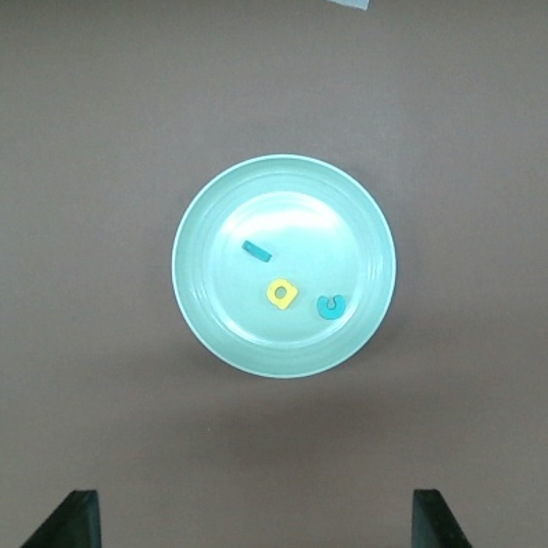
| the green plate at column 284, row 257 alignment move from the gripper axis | right 0.4 centimeters, then up 7.4 centimeters |
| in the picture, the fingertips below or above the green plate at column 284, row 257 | below |
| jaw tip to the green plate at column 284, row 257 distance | 33.8 centimeters |
